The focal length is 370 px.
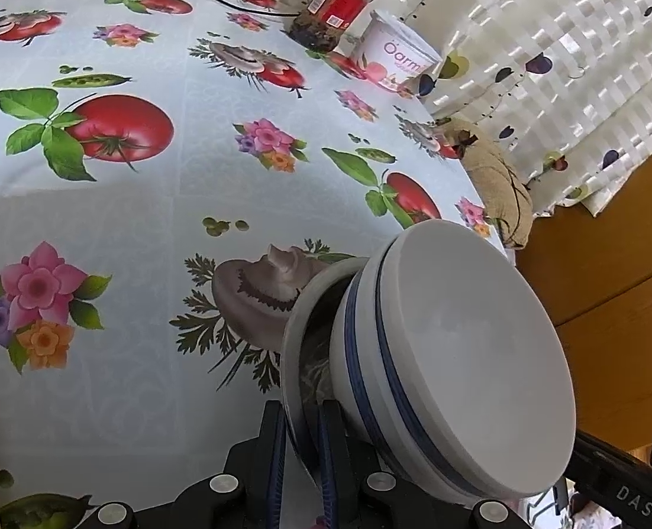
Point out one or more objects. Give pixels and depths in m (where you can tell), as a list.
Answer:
- stacked bowls (455, 372)
- plate (295, 337): 0.129 m

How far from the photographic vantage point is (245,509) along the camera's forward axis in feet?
0.21

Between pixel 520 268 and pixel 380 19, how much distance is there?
2.733 ft

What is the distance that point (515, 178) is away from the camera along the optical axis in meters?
0.71

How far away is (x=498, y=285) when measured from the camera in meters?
0.15

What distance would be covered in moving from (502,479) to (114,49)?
0.35 metres

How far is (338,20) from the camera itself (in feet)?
1.24

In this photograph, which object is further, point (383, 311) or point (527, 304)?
point (527, 304)

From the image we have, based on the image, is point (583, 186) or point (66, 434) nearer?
point (66, 434)

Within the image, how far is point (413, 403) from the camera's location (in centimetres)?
8.7

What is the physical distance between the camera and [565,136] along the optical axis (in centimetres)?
74.4

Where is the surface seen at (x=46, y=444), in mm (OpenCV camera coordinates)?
(-101, 61, 91)

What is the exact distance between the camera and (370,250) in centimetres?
24.6

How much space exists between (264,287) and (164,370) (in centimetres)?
6.7

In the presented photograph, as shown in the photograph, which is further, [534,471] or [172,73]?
[172,73]

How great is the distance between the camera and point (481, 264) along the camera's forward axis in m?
0.15

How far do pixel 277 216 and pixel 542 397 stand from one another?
17.1 centimetres

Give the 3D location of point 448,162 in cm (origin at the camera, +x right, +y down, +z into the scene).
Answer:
(15.4, -13.1, 43.1)
